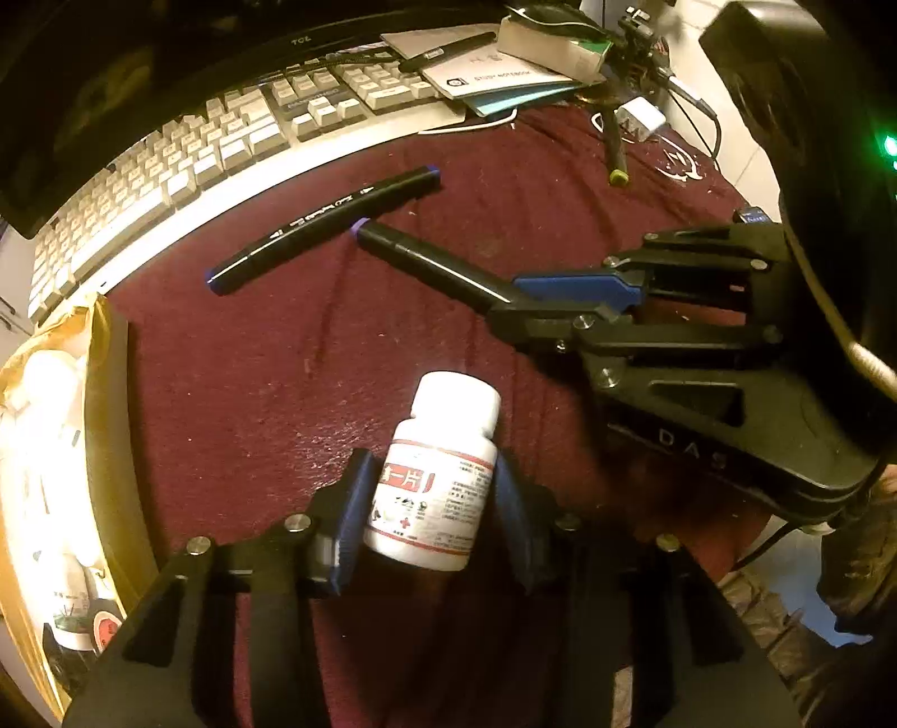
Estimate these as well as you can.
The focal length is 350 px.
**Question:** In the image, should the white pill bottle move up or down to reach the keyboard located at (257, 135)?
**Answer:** up

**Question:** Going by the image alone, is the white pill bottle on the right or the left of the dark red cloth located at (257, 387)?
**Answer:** right

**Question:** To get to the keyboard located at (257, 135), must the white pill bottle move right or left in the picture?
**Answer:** left

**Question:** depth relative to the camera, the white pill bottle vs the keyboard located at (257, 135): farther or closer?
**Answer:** closer

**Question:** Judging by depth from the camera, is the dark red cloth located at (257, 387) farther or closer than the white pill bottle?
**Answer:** farther

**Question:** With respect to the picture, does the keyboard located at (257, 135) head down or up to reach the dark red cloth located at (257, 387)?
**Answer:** down

